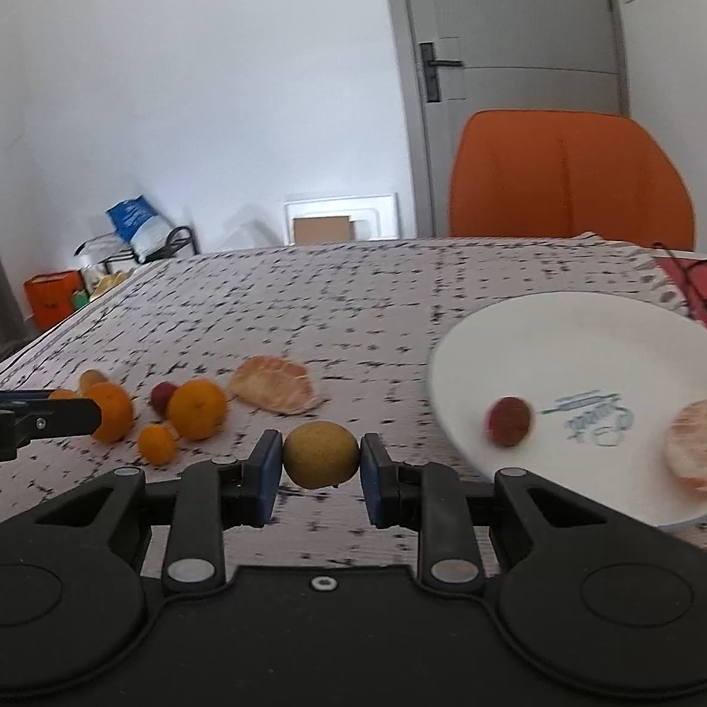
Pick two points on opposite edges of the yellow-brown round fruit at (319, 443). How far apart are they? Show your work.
Actual size ≈ 1.9 cm
Opposite edges: (317, 420), (325, 486)
Size in pixels = √((325 − 317)² + (486 − 420)²) = 66 px
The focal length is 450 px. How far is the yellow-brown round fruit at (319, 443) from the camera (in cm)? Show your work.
Distance = focal length × actual size / size in pixels = 450 × 1.9 / 66 = 13.0 cm
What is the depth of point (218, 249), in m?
2.028
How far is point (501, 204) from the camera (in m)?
0.682
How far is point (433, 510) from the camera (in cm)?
7.6
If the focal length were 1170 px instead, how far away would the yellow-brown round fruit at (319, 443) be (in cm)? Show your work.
Distance = focal length × actual size / size in pixels = 1170 × 1.9 / 66 = 33.7 cm
